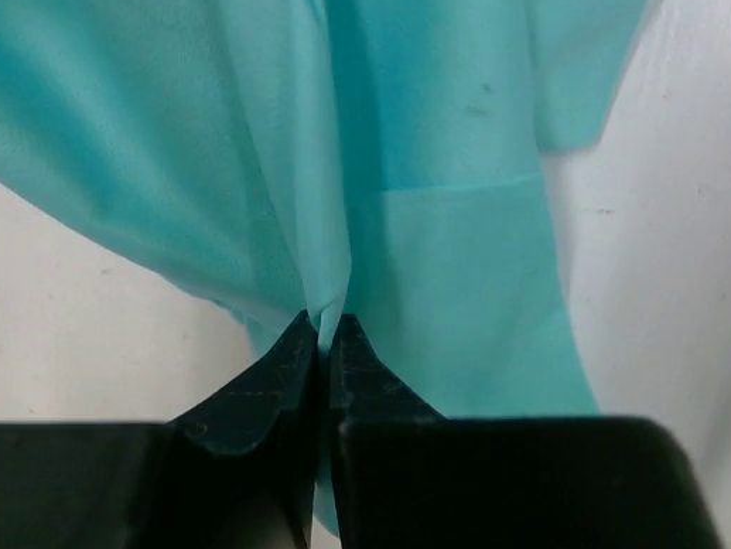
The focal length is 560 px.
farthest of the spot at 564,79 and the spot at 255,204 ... The spot at 255,204
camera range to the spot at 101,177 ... 0.16 m
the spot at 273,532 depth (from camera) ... 0.06 m
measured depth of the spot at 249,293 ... 0.17 m
